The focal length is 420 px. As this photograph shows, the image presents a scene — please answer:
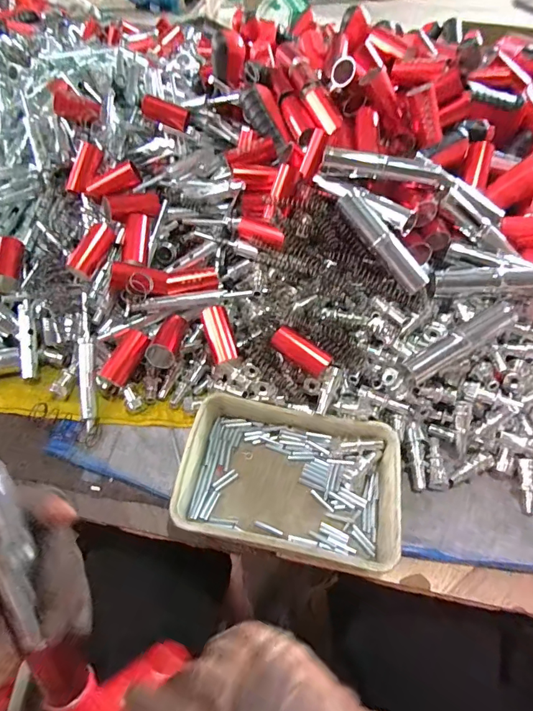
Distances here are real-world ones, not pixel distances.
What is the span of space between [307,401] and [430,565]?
19.1cm

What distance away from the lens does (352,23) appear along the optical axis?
1.862ft

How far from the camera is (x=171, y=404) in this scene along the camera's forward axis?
1.524 ft

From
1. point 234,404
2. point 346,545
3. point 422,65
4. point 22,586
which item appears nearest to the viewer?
point 22,586

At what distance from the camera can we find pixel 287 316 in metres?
0.462

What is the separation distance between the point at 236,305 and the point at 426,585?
0.342 m

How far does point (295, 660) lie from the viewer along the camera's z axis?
28.1 centimetres

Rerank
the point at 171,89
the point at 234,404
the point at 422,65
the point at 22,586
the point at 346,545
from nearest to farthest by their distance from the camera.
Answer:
the point at 22,586 → the point at 346,545 → the point at 234,404 → the point at 422,65 → the point at 171,89

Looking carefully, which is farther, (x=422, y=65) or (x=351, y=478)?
(x=422, y=65)

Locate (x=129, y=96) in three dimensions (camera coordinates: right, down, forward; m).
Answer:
(-0.196, -0.370, 0.590)

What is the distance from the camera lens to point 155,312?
48.1 centimetres

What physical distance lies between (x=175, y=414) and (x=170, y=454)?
0.154ft

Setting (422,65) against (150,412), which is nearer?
(150,412)

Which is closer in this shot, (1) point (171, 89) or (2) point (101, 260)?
(2) point (101, 260)

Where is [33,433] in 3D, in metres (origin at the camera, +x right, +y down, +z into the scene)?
(-0.253, 0.085, 0.449)

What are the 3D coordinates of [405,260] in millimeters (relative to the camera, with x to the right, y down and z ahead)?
(141, -97, 430)

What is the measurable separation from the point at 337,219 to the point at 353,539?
321 mm

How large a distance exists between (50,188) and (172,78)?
0.254m

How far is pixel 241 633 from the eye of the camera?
30.0cm

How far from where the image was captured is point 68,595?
9.99 inches

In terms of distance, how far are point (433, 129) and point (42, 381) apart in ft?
1.802

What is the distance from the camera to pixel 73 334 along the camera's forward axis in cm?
47.6

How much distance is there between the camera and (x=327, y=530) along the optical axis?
1.313 feet
